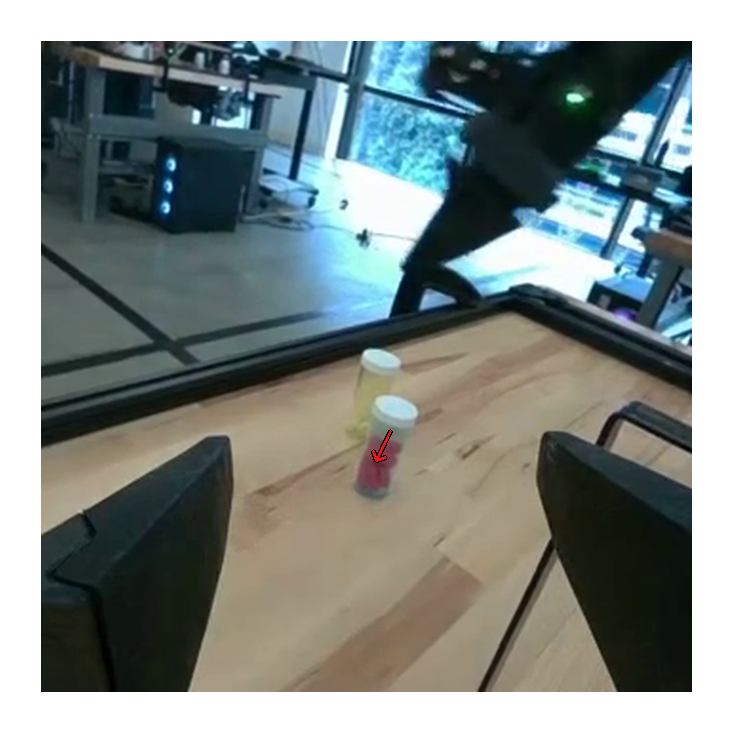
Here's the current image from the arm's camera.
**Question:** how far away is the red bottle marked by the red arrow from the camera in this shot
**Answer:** 38.3 cm

